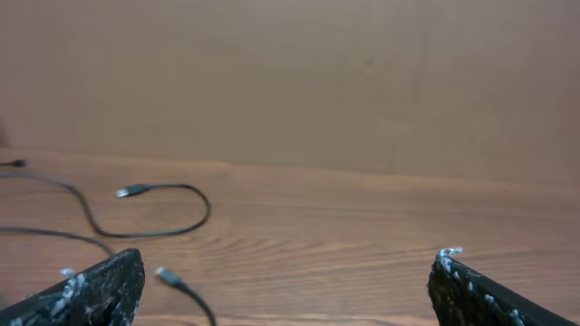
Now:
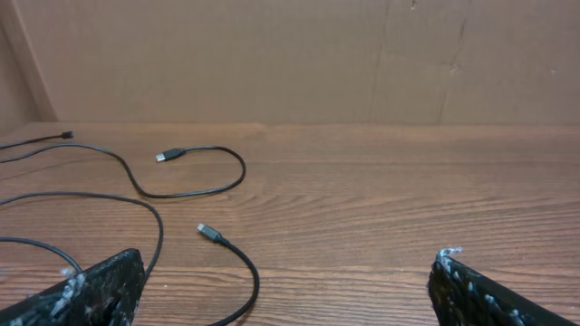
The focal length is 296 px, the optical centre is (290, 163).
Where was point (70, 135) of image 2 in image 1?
[22, 163]
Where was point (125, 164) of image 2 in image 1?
[82, 198]
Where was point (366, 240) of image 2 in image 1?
[324, 287]
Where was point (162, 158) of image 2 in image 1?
[124, 193]
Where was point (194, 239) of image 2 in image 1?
[150, 283]
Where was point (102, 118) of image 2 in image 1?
[61, 146]
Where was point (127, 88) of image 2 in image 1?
[92, 118]
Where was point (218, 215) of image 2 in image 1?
[179, 258]
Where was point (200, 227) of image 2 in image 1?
[159, 270]
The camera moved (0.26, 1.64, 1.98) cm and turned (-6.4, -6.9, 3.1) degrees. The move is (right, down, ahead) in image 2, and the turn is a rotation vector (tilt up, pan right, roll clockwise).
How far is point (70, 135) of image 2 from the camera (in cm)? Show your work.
In image 1: (22, 163)
Lens distortion: small
Without the rotation = (22, 163) rotated by (6.4, 6.9, -3.1) degrees = (79, 144)
Shift in x = 79 - 70 = 9 px, too small to triangulate
Depth: about 54.5 cm
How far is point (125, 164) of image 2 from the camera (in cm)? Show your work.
In image 1: (82, 198)
Lens distortion: small
Without the rotation = (82, 198) rotated by (6.4, 6.9, -3.1) degrees = (134, 173)
Shift in x = 134 - 125 = 9 px, too small to triangulate
Depth: about 46.8 cm
